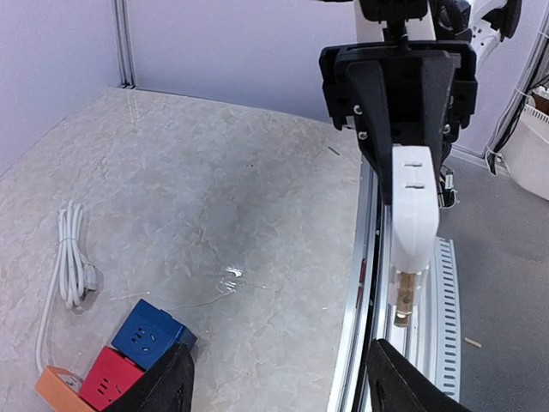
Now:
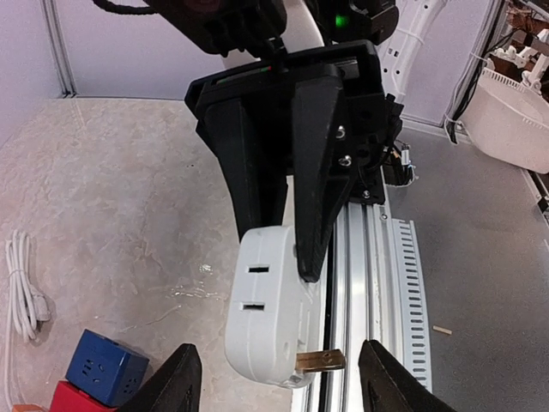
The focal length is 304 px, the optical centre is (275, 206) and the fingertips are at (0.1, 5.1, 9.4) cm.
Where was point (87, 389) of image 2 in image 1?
[133, 357]
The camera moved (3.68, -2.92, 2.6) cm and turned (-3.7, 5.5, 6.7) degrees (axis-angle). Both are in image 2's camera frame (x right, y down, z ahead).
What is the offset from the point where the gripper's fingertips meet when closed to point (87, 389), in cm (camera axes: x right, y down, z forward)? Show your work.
Same point in image 1: (133, 357)
Lens distortion: too large to triangulate
Depth ≈ 20.9 cm
Right of the camera ≈ -17.6 cm
Down from the camera ≈ 17.1 cm
Offset = (right, down, depth) - fingertips = (-17.6, 17.1, 20.9) - (0.1, 5.1, 9.4) = (-17.7, 12.0, 11.5) cm
If I closed now, would that point be between the fingertips? no
